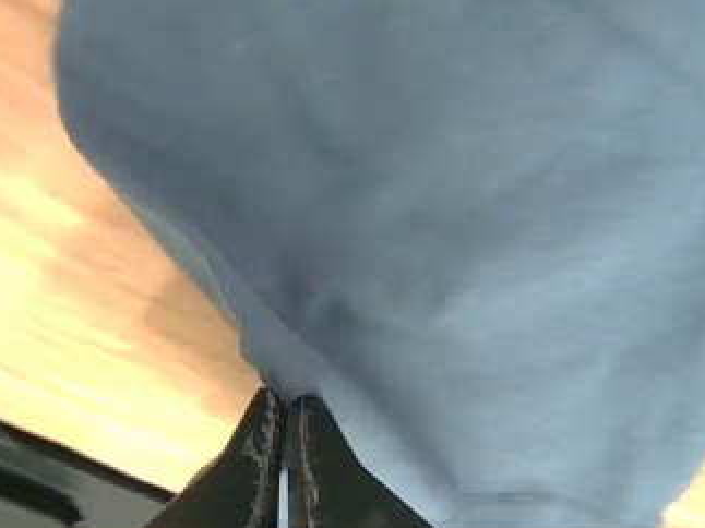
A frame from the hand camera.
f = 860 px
The distance separating the surface at 88,465 and the surface at 92,476 is roughly 0.3 cm.
The depth of the surface at 612,496 is 24.0 cm.
In terms of distance to the camera, between the surface at 92,476 and the surface at 431,40 the larger belongs to the surface at 92,476.
In camera coordinates, the surface at 339,317 has a depth of 20.3 cm.
From the lens, the surface at 88,465 is about 21.6 cm away.
